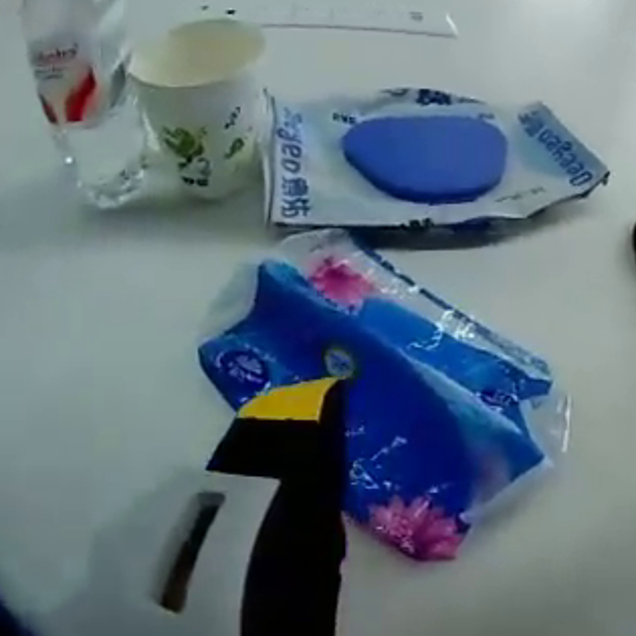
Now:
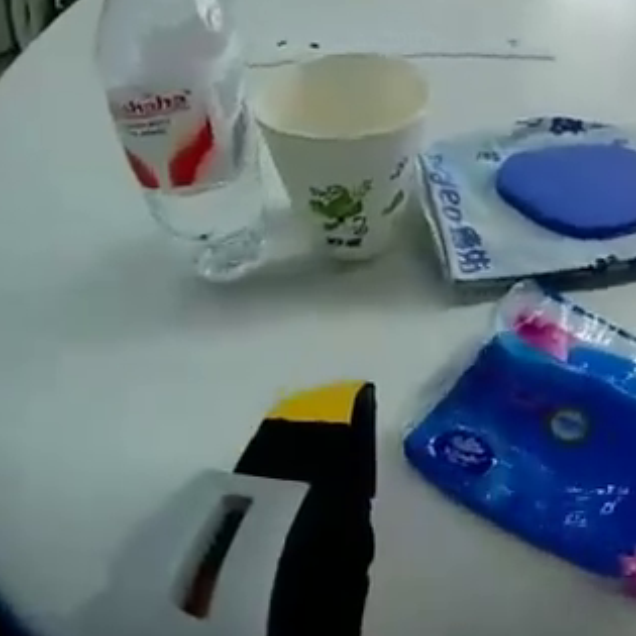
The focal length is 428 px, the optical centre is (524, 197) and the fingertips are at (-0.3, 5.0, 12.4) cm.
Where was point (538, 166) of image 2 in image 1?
[388, 131]
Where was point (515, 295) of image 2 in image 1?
[312, 240]
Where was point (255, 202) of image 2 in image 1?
[133, 142]
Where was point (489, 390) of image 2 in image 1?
[271, 319]
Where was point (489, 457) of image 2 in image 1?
[265, 378]
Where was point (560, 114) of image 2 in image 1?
[429, 86]
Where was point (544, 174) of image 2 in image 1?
[391, 139]
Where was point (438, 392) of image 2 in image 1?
[228, 312]
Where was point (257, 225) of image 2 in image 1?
[135, 161]
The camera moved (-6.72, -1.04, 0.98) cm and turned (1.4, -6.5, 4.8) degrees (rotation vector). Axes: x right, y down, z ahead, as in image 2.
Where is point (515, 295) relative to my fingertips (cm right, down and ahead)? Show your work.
In image 1: (312, 240)
Lens distortion: too large to triangulate
Estimated depth ~ 19.3 cm
Right of the camera = (x - centre x) * depth / focal length = (515 - 524) * 19.3 / 428 = -0.4 cm
Down from the camera = (y - centre y) * depth / focal length = (295 - 197) * 19.3 / 428 = 4.4 cm
From the fingertips = (right, down, depth) - fingertips = (-0.4, 4.4, 19.3) - (-0.3, 5.0, 12.4) = (-0.1, -0.6, 6.9) cm
Is that point where the fingertips would close? no
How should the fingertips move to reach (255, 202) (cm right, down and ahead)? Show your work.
In image 1: (133, 142)
Lens distortion: too large to triangulate
Estimated depth ~ 16.2 cm
Right of the camera ~ -11.9 cm
Down from the camera ~ 0.2 cm
From the fingertips = (right, down, depth) - fingertips = (-11.9, 0.2, 16.2) - (-0.3, 5.0, 12.4) = (-11.6, -4.8, 3.8) cm
Is that point where the fingertips would close? no
